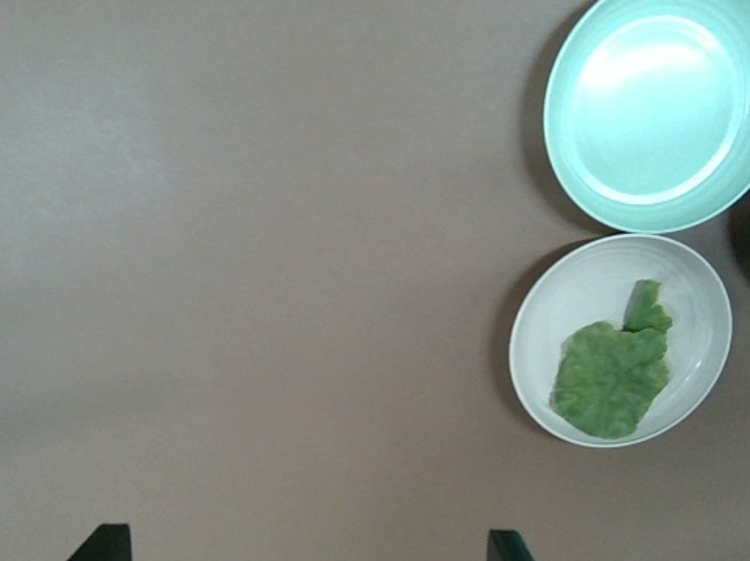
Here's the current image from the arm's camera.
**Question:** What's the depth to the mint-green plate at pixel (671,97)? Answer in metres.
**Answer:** The depth is 0.49 metres.

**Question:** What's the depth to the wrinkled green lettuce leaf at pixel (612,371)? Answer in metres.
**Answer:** The depth is 0.55 metres.

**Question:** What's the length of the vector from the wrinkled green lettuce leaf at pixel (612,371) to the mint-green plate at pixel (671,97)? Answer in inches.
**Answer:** Roughly 9 inches in a straight line.

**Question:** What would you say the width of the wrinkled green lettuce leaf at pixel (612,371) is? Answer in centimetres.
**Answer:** Best guess: 13 centimetres.

